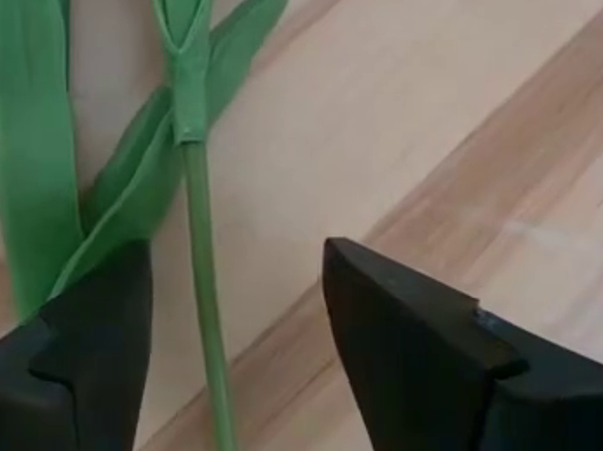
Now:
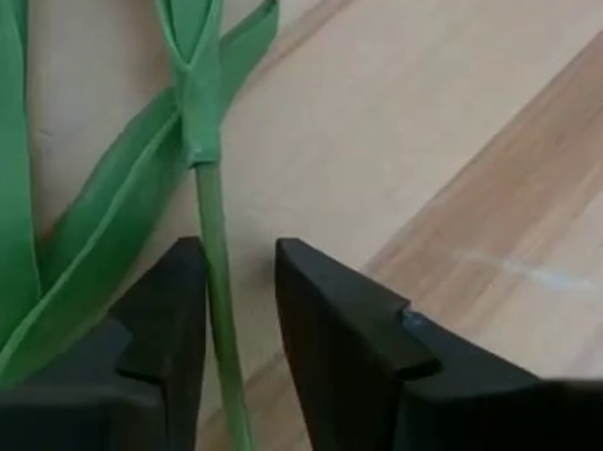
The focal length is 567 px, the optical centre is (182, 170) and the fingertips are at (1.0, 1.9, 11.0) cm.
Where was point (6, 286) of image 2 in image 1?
[53, 236]
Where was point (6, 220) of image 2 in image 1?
[52, 182]
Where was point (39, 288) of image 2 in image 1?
[83, 238]
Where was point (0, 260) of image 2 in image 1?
[48, 214]
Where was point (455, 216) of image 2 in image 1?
[462, 179]
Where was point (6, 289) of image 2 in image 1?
[53, 240]
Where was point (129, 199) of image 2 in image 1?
[153, 163]
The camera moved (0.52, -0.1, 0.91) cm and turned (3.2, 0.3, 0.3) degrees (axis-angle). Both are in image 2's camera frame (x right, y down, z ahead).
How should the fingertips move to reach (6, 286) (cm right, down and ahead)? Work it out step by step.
Same point in image 1: (53, 236)
Lens distortion: small
Without the rotation = (53, 236) rotated by (-3.2, -0.3, -0.3) degrees = (49, 269)
Disparity in x = 49 - 6 = 43 px
Pixels from centre = 49 - 182 = -133 px
Depth = (focal length * move right - pixels from centre * move ahead) / disparity = (567 * 0.52 - (-133) * 0.91) / 43 = (294.84 - (-121.03)) / 43 = 415.87 / 43 = 9.7 cm
Right of the camera = (x - centre x) * depth / focal length = (6 - 182) * 9.7 / 567 = -3.0 cm
Down from the camera = (y - centre y) * depth / focal length = (286 - 170) * 9.7 / 567 = 2.0 cm
Offset = (right, down, depth) - fingertips = (-3.0, 2.0, 9.7) - (1.0, 1.9, 11.0) = (-4.0, 0.1, -1.3) cm
Between the fingers? maybe
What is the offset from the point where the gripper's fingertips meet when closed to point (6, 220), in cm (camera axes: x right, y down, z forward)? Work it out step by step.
Same point in image 1: (52, 182)
Lens distortion: small
Without the rotation = (52, 182) rotated by (-3.2, -0.3, -0.3) degrees = (49, 214)
Disparity in x = 49 - 6 = 43 px
Pixels from centre = 49 - 182 = -133 px
Depth = (focal length * move right - pixels from centre * move ahead) / disparity = (567 * 0.52 - (-133) * 0.91) / 43 = (294.84 - (-121.03)) / 43 = 415.87 / 43 = 9.7 cm
Right of the camera = (x - centre x) * depth / focal length = (6 - 182) * 9.7 / 567 = -3.0 cm
Down from the camera = (y - centre y) * depth / focal length = (220 - 170) * 9.7 / 567 = 0.9 cm
Offset = (right, down, depth) - fingertips = (-3.0, 0.9, 9.7) - (1.0, 1.9, 11.0) = (-4.0, -1.0, -1.3) cm
Between the fingers? maybe
